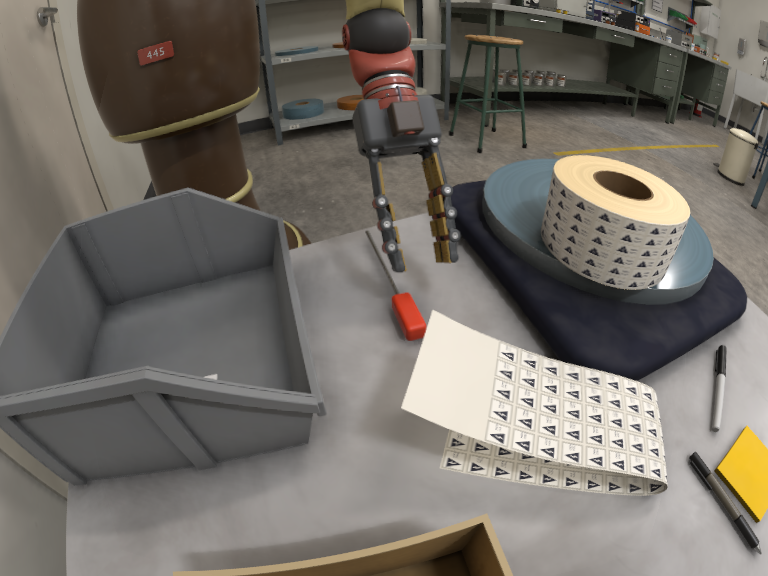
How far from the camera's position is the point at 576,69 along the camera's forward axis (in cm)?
309.1

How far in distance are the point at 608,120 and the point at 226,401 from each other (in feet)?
12.035

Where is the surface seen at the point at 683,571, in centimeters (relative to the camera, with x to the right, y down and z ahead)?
(26.0, 24.6, 19.9)

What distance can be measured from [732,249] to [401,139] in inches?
73.60

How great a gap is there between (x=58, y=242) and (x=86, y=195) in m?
0.840

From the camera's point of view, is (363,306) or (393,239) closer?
(393,239)

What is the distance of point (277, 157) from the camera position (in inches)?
82.22

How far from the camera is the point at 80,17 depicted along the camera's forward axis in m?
0.410

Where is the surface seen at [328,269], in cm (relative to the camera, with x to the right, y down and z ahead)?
(-7.7, -2.6, 53.4)

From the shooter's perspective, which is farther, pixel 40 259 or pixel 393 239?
pixel 40 259

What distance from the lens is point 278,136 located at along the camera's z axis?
221.7 centimetres

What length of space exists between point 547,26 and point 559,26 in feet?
0.388

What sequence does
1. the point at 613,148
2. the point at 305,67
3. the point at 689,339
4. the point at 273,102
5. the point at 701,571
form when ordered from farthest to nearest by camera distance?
the point at 305,67
the point at 613,148
the point at 273,102
the point at 689,339
the point at 701,571

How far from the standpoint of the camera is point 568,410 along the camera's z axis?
0.958ft

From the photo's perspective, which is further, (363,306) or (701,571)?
(363,306)

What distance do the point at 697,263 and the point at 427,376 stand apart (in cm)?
44.4

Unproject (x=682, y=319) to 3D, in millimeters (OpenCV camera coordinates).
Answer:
(370, 39, 381)

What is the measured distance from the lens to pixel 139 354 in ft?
1.357

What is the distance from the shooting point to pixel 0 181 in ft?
1.684

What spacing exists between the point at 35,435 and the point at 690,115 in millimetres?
5583

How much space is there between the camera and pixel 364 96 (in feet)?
1.367

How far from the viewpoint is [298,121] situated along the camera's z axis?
2.248 metres

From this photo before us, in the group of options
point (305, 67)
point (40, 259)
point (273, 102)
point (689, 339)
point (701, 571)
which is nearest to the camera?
point (701, 571)
